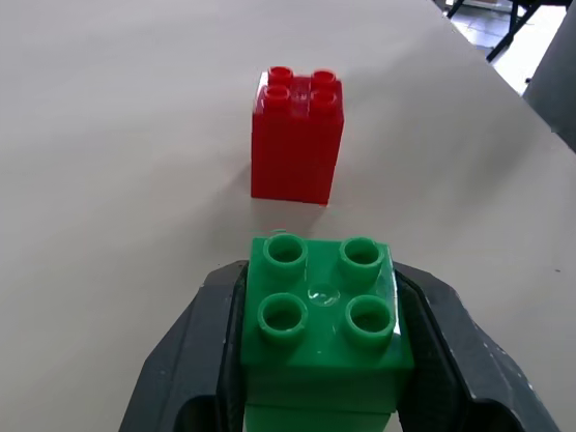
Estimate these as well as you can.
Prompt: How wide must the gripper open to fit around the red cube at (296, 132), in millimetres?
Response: To fit around the red cube at (296, 132), the fingers should spread 32 millimetres.

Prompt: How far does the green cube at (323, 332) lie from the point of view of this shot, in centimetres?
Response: From the viewpoint of this photo, the green cube at (323, 332) is 8 centimetres away.

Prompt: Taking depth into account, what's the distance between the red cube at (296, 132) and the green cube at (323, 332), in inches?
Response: The segment joining the red cube at (296, 132) and the green cube at (323, 332) has a length of 4 inches.

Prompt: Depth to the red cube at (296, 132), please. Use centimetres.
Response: The red cube at (296, 132) sits 15 centimetres from the camera.

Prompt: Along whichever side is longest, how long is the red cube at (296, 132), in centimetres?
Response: The estimate for the length of the red cube at (296, 132) is 5 centimetres.

